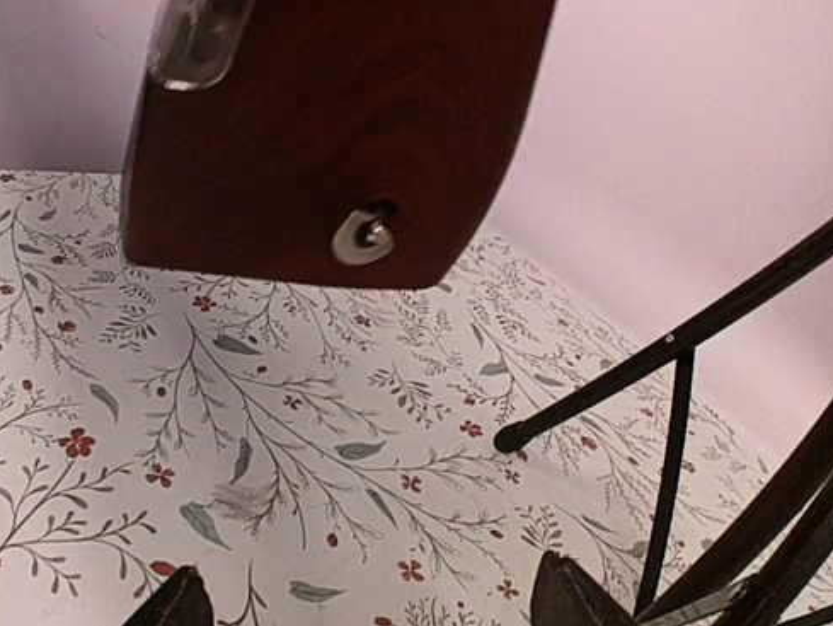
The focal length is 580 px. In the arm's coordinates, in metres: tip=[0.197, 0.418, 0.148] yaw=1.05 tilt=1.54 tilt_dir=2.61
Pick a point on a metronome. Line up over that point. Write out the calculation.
Metronome: at (365, 60)
Spot straight below the gripper: below the picture
Error right in the picture: about -0.026 m
Error up in the picture: about 0.061 m
Picture right, in the arm's axes = (cos(yaw), sin(yaw)) = (cos(1.05), sin(1.05)) = (0.498, 0.867)
Picture up, in the arm's axes = (-sin(yaw), cos(yaw)) = (-0.867, 0.498)
Move = error right * picture right + error up * picture up = -0.026 * (0.498, 0.867) + 0.061 * (-0.867, 0.498) = (-0.066, 0.008) m
Target = tip + move = (0.197, 0.418) + (-0.066, 0.008) = (0.131, 0.426) m
Length of the move = sqrt((-0.066)^2 + 0.008^2) = 0.066 m
Lined up to begin with (within 0.02 m)? 0.066 >= 0.02, so no
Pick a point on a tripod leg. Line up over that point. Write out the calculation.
Tripod leg: at (706, 333)
Spot straight below the gripper: below the picture
Error right in the picture: about 0.158 m
Error up in the picture: about 0.140 m
Picture right, in the arm's axes = (cos(yaw), sin(yaw)) = (cos(1.05), sin(1.05)) = (0.498, 0.867)
Picture up, in the arm's axes = (-sin(yaw), cos(yaw)) = (-0.867, 0.498)
Move = error right * picture right + error up * picture up = 0.158 * (0.498, 0.867) + 0.140 * (-0.867, 0.498) = (-0.043, 0.207) m
Target = tip + move = (0.197, 0.418) + (-0.043, 0.207) = (0.154, 0.625) m
Length of the move = sqrt((-0.043)^2 + 0.207^2) = 0.211 m
Lined up to begin with (within 0.02 m)? 0.211 >= 0.02, so no
